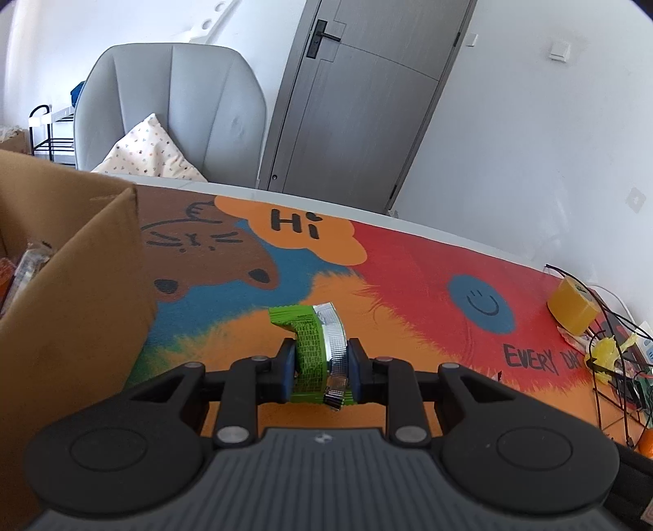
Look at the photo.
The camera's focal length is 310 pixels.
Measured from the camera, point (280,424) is 5.8 inches away.
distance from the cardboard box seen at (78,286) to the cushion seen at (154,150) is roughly 24.0 inches
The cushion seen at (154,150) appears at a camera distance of 21.4 inches.
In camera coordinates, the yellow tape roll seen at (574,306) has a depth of 11.7 inches.
